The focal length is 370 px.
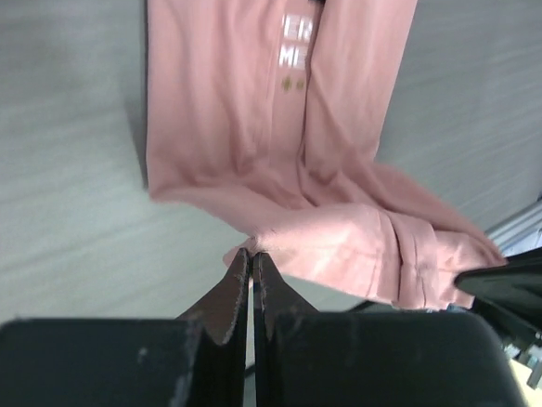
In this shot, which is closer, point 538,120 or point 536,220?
point 538,120

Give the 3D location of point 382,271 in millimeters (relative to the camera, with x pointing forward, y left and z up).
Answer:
(231, -71, -43)

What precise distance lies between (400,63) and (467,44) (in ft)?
0.34

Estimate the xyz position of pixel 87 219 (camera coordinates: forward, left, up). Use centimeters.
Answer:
(25.6, 13.1, -1.2)

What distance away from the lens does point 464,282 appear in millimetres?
266

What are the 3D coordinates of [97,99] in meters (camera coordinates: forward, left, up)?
(0.230, 0.111, 0.066)

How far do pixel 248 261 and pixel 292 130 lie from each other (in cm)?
20.9

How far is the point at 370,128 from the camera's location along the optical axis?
0.36 m

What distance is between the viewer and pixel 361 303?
1.649 feet

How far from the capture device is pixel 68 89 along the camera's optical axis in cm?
21.9

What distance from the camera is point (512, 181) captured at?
23.90 inches

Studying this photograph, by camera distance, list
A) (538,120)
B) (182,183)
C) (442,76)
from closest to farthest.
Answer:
(182,183), (442,76), (538,120)

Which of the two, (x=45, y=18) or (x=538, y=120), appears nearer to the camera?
(x=45, y=18)

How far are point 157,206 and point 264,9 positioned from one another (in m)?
0.17

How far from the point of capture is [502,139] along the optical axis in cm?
53.1

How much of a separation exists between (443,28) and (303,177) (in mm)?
221

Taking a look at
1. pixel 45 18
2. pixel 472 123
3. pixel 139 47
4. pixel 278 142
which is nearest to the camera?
pixel 45 18

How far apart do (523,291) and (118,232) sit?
0.967ft

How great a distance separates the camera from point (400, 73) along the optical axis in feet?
1.20

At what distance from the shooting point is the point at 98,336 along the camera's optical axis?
32mm

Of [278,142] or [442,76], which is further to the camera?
[442,76]

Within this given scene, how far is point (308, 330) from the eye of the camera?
0.03m
